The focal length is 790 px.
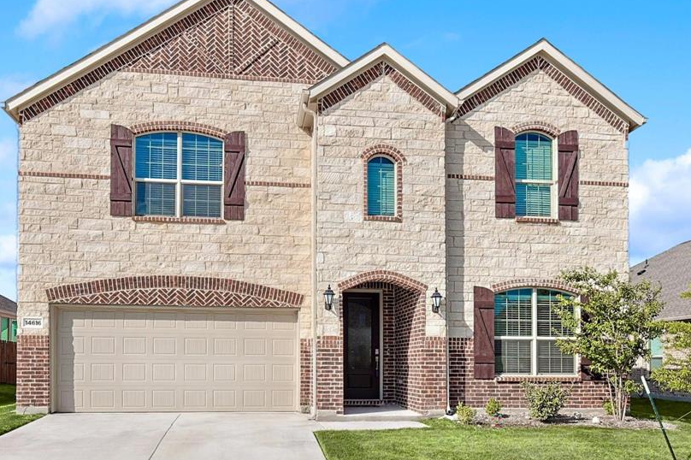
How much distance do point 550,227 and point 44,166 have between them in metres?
10.6

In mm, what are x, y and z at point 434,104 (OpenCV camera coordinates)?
(1808, -2540, 16099)

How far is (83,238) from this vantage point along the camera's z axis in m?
15.6

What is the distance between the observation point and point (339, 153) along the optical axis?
15.6 meters

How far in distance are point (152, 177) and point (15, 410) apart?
541 cm

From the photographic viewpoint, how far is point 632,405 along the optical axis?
19.1 meters

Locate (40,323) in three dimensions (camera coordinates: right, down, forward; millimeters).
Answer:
(-6020, 1847, 15240)

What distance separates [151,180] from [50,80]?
2.84m

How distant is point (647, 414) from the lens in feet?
55.9

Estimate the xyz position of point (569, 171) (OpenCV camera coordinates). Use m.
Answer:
(4.78, -1.25, 17.01)

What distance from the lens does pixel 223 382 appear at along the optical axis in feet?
52.3

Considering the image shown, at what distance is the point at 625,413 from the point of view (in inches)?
626

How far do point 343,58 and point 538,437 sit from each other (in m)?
8.98

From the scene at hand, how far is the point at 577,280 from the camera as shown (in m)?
16.2

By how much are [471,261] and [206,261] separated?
5467 millimetres

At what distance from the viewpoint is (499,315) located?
1644cm

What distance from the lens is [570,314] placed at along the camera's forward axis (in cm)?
1588

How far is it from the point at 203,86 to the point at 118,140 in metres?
2.10
